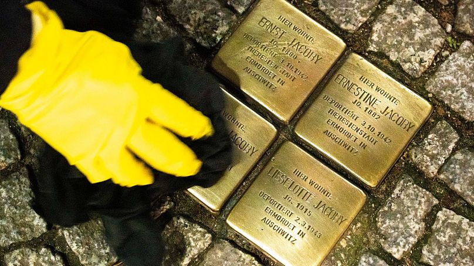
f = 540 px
(1) Determine the length of the grey stone block near (403, 217). Measure in centimetres. Round it.
Solution: around 7 centimetres
(2) Find the depth of the grey stone block near (403, 217). Measure in centimetres. Round it.
Solution: around 53 centimetres
